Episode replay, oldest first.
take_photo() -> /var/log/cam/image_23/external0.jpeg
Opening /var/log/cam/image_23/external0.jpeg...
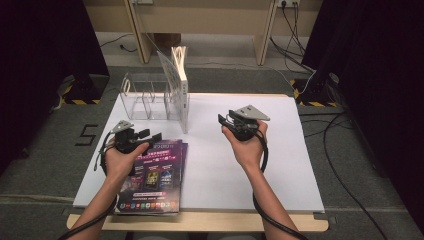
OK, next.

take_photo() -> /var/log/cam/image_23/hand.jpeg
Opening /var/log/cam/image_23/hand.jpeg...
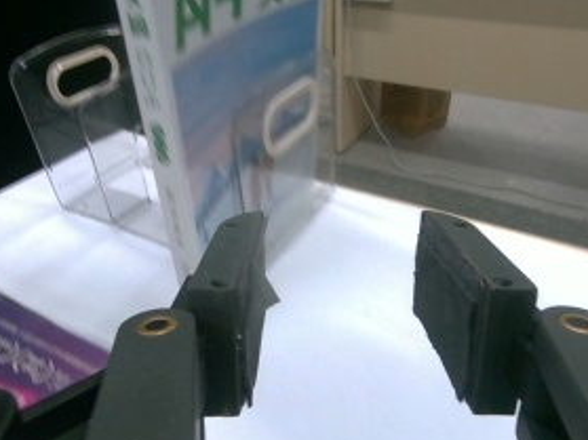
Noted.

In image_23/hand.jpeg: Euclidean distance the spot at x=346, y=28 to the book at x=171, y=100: 1508 millimeters.
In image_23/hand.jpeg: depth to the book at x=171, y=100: 232 millimeters.
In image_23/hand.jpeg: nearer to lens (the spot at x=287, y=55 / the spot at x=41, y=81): The spot at x=287, y=55.
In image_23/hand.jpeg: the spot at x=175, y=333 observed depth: 68 millimeters.
